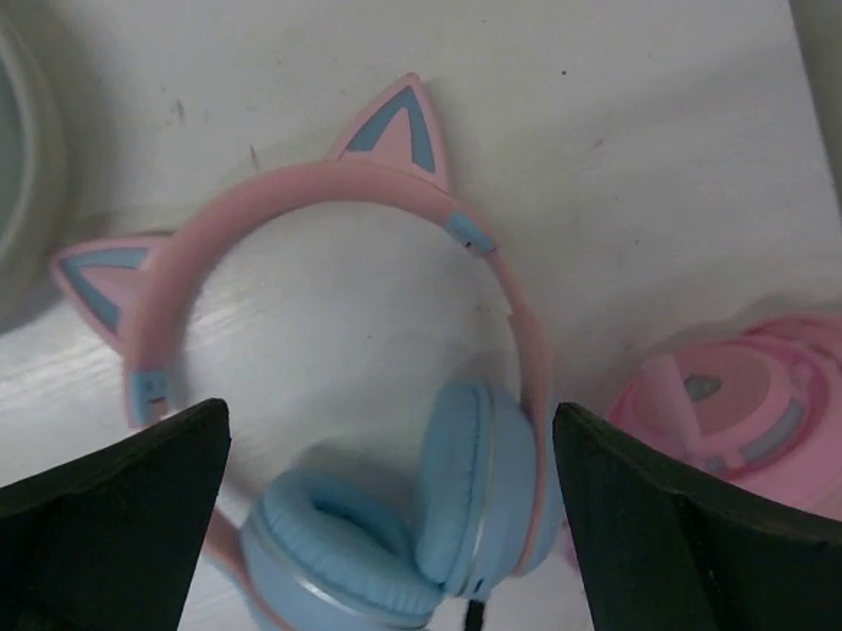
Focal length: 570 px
1. Would taping a card over the left half of the image leave the pink headband mostly uncovered? Format: JSON
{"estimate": "no"}
2. If the pink headband is pushed straight away from the light blue ear cup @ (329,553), which way does the pink headband slide in the image, right or left? Format: JSON
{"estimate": "left"}
3. Sorting by position in the frame with the lowest in the image listed first, which of the pink headband or the cat ear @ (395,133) comes first? Format: JSON
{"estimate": "the pink headband"}
